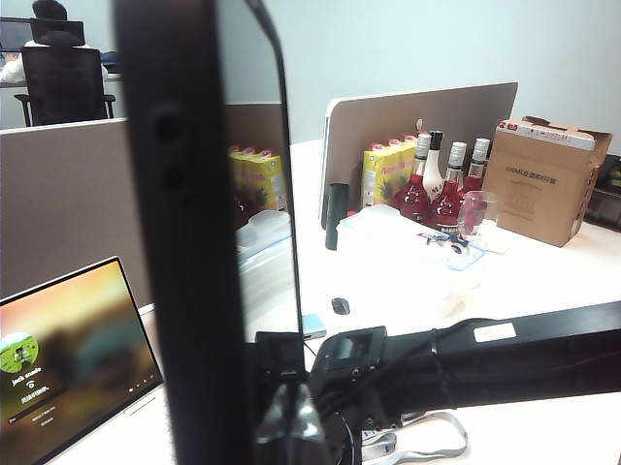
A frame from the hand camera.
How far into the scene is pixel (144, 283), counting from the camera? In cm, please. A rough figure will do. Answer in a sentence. Seen from the camera, pixel (144, 283) lies at a depth of 76 centimeters.
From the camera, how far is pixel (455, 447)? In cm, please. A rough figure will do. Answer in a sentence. Pixel (455, 447) lies at roughly 58 centimeters from the camera.
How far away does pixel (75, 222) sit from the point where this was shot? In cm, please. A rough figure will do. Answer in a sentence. Relative to the camera, pixel (75, 222) sits at a depth of 63 centimeters.
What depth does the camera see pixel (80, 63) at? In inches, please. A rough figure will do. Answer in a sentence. Pixel (80, 63) has a depth from the camera of 120 inches.
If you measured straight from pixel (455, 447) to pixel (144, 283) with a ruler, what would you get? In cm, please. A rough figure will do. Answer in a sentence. Going straight from pixel (455, 447) to pixel (144, 283) covers 55 centimeters.
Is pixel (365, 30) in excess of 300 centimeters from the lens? No.
